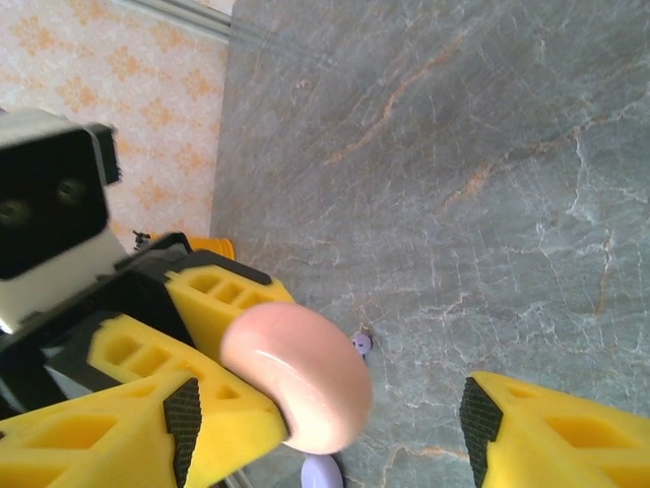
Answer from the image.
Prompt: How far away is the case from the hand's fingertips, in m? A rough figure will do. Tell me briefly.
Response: Estimated at 0.01 meters.

